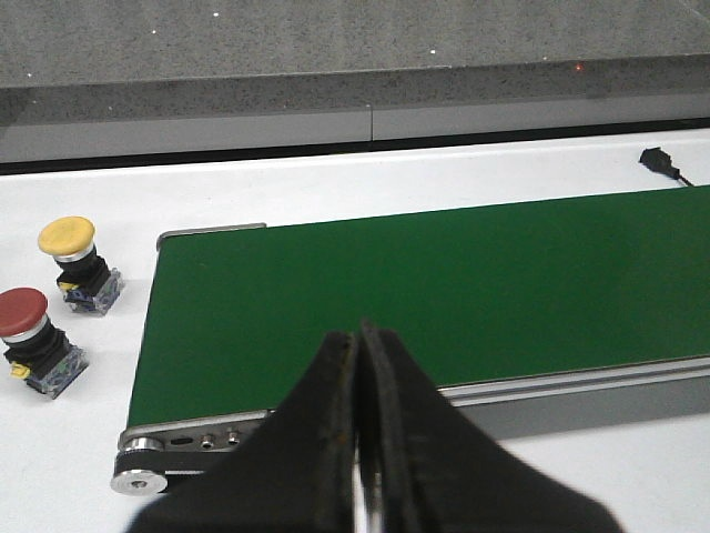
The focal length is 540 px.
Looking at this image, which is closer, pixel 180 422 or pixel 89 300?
pixel 180 422

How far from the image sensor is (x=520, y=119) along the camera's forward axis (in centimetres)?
59.6

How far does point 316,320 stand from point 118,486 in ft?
0.456

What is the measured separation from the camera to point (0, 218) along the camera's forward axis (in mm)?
522

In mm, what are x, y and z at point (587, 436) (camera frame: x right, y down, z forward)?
(152, 128, 360)

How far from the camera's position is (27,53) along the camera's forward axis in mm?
557

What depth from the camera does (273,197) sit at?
0.542m

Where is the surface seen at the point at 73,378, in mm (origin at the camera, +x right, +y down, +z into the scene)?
(-202, 97, 392)

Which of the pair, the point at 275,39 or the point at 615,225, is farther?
the point at 275,39

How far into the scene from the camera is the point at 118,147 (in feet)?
1.877

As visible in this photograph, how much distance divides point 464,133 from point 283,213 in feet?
0.740

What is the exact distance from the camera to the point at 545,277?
370 millimetres

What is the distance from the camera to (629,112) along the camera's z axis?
1.981 ft

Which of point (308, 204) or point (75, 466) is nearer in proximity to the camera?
point (75, 466)

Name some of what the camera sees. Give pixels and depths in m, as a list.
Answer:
- small black plug [657, 160]: 0.560 m
- yellow button [67, 238]: 0.392 m

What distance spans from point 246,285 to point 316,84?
25.1cm

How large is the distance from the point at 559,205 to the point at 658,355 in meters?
0.138

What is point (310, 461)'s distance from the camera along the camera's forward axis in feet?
0.223
